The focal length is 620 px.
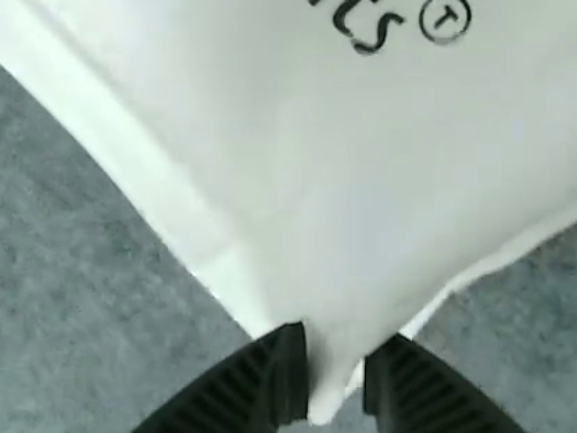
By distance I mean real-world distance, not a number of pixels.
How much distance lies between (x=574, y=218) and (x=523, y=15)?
0.05 m

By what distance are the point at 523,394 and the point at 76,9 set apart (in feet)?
0.52

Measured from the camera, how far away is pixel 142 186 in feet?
0.54

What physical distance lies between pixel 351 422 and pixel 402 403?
3.64 inches

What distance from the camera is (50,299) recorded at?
196 mm

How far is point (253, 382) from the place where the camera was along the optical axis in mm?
112

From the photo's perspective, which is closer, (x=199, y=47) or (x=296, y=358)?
(x=296, y=358)

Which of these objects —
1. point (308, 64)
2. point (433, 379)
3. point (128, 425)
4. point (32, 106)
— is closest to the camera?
point (433, 379)

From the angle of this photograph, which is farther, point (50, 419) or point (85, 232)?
point (50, 419)

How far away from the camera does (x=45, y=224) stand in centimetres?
18.9

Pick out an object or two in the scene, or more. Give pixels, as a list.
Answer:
- white shirt [458, 149]

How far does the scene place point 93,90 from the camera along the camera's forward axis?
16.1 cm

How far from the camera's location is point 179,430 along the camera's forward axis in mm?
99

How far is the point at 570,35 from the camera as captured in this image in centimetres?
13.5

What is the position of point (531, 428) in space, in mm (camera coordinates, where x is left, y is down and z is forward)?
(-73, 63, 180)

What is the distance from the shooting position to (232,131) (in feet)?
0.51

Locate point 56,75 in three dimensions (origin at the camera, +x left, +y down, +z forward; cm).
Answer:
(5.8, -3.5, 16.4)

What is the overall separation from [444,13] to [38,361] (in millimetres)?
159
